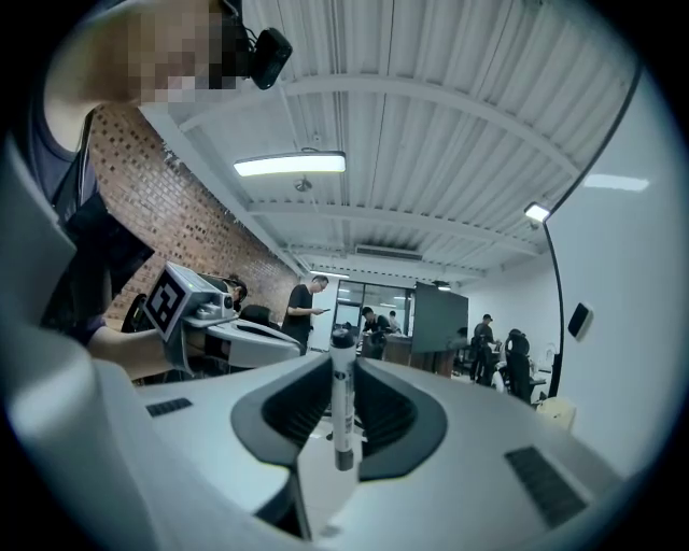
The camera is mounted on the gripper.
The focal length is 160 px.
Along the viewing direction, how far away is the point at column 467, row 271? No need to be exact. 3.9 m
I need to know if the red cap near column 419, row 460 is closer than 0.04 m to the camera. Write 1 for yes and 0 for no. I can't spot any red cap.
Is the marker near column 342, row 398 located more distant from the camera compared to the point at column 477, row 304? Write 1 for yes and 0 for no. 0
